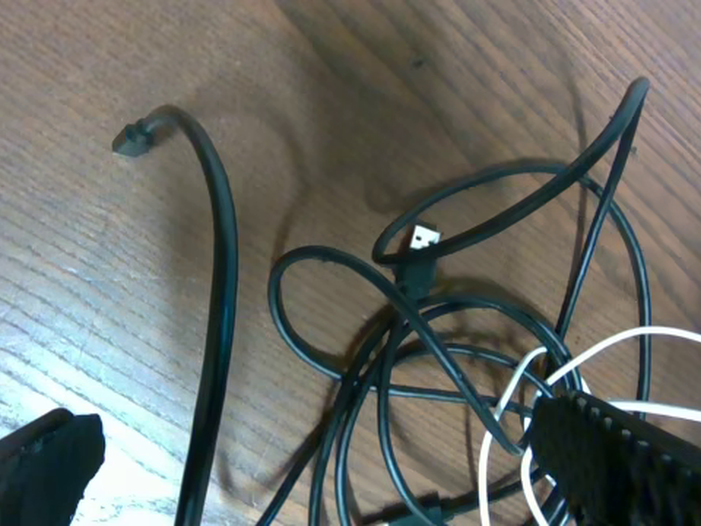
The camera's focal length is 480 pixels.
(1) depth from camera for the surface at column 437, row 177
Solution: 219 millimetres
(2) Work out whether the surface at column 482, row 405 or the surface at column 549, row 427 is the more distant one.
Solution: the surface at column 482, row 405
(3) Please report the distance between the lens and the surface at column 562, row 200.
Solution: 242 millimetres
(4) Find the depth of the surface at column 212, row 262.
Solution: 186 millimetres
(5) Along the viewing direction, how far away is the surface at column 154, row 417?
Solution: 180 millimetres
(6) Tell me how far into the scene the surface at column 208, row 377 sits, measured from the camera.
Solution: 186 millimetres
